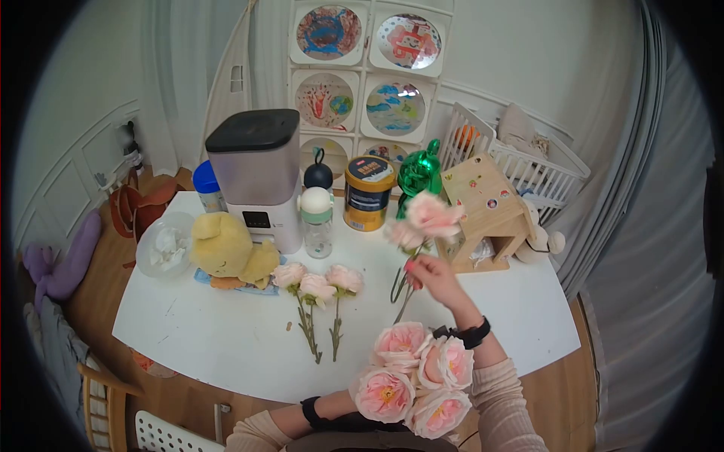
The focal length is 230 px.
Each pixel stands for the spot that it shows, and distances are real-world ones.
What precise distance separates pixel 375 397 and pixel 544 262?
71.0cm

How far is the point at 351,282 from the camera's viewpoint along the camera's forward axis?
0.482m

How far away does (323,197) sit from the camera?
0.470m

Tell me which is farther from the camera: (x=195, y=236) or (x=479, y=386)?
(x=195, y=236)

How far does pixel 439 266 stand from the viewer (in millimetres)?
352

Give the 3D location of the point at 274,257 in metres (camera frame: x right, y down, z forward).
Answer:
(-0.208, 0.081, 0.485)

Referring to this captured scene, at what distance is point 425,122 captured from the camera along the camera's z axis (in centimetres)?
149.1

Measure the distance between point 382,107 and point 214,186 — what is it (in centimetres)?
127.7

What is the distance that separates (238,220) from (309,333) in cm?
27.2

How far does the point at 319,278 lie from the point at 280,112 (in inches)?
14.32

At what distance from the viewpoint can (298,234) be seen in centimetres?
55.8

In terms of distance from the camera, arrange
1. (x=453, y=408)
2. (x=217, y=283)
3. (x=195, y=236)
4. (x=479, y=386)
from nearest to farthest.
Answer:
(x=453, y=408)
(x=479, y=386)
(x=195, y=236)
(x=217, y=283)

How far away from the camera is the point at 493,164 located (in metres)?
0.533

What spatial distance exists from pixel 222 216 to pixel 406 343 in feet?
1.294

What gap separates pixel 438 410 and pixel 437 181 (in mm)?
480

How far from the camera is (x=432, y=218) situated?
30.4cm

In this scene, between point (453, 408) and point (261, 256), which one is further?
point (261, 256)

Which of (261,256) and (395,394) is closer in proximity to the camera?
(395,394)

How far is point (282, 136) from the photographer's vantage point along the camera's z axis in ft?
1.240

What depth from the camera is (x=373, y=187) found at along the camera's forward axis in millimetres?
550

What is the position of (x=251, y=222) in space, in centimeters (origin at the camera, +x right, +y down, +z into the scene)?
(-26.4, 0.2, 48.2)

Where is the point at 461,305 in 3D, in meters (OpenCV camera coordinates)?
(0.151, 0.135, 0.335)

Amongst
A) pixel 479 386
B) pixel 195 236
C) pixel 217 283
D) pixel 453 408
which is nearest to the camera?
pixel 453 408
